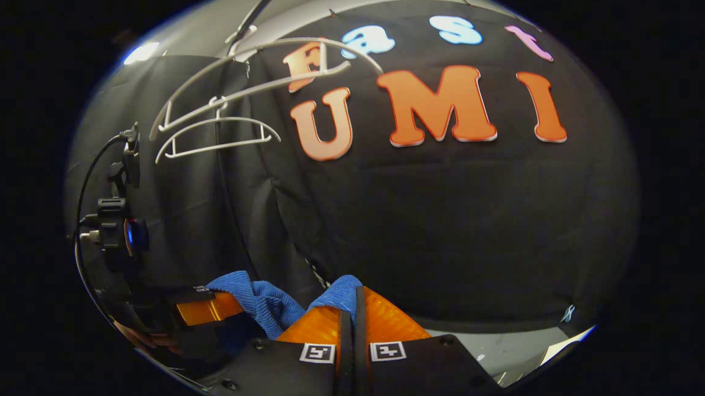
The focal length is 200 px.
So how far away from us is pixel (396, 281) in this picture? A rough figure will do.
From the viewpoint of this photo, pixel (396, 281) is 85 cm away.

How far from the camera would you say pixel (469, 161) is? A rough figure will do.
The range from the camera to pixel (469, 161) is 54 cm.

Next, the distance between pixel (375, 127) and pixel (411, 243). A rough figure will do.
The 3D distance between pixel (375, 127) and pixel (411, 243) comes to 53 cm.

how much deeper in the frame is pixel (411, 243) than pixel (412, 164)
A rough figure will do.
Subtracting the depth of pixel (412, 164) from that of pixel (411, 243) gives 11 cm.

What distance is pixel (364, 345) from the camera at? A rough figure will do.
The distance from the camera to pixel (364, 345) is 7 cm.

Roughly how far is pixel (412, 164) from pixel (387, 62) in the actual scene? A rough figure will do.
The distance separating pixel (412, 164) and pixel (387, 62) is roughly 43 cm.

From the camera, how far is pixel (387, 62)? A rough figure will do.
Pixel (387, 62) has a depth from the camera of 52 cm.

